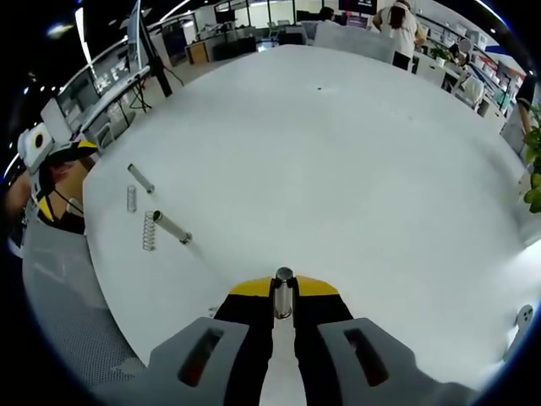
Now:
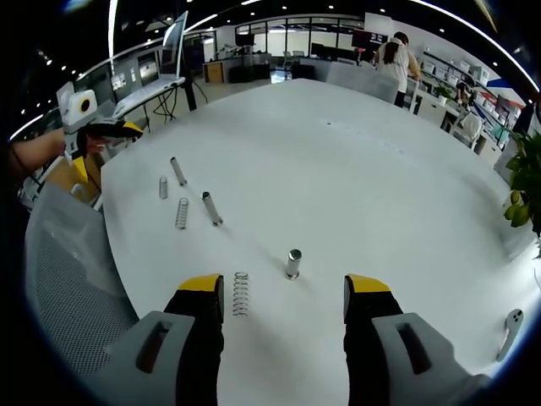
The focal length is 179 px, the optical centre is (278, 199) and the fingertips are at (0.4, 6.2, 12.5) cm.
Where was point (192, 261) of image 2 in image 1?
[165, 286]
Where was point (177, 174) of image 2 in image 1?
[140, 182]
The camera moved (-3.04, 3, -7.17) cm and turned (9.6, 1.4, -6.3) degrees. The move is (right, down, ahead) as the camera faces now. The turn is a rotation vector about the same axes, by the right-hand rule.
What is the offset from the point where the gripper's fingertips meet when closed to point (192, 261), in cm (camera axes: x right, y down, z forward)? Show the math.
In image 1: (165, 286)
Lens distortion: too large to triangulate
Depth ≈ 20.3 cm
Right of the camera ≈ -11.1 cm
Down from the camera ≈ 8.1 cm
From the fingertips = (right, down, depth) - fingertips = (-11.1, 8.1, 20.3) - (0.4, 6.2, 12.5) = (-11.5, 1.9, 7.8) cm
Would closing now pinch that exact spot? no
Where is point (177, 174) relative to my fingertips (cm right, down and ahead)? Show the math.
In image 1: (140, 182)
Lens distortion: too large to triangulate
Depth ≈ 28.0 cm
Right of the camera ≈ -18.0 cm
Down from the camera ≈ -4.4 cm
From the fingertips = (right, down, depth) - fingertips = (-18.0, -4.4, 28.0) - (0.4, 6.2, 12.5) = (-18.4, -10.6, 15.5) cm
Would closing now pinch that exact spot? no
